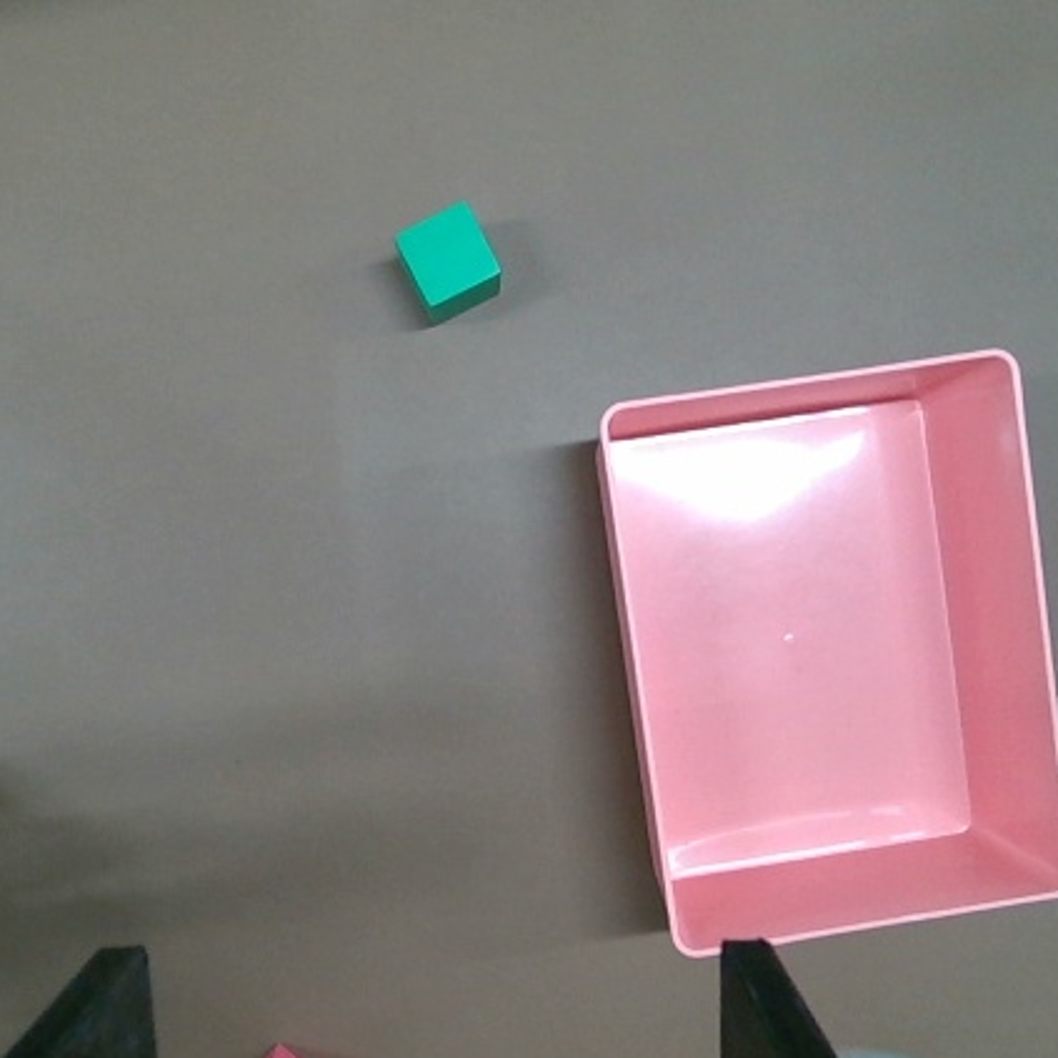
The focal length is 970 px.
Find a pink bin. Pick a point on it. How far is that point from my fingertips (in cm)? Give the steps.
Where the fingertips would meet: at (437, 956), depth ~ 16.4 cm
Pink bin: at (1019, 624), depth ~ 58.5 cm
Ahead = object depth - fingertip depth = 58.5 - 16.4 = 42.1 cm
Right of the fingertips ~ 32.5 cm
Down from the fingertips ~ -4.8 cm
Total distance = sqrt(ahead**2 + right**2 + down**2) = sqrt(42.1**2 + 32.5**2 + (-4.8)**2) = 53.4 cm
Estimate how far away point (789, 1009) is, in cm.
12.5
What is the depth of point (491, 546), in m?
0.642
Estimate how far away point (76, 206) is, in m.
0.622
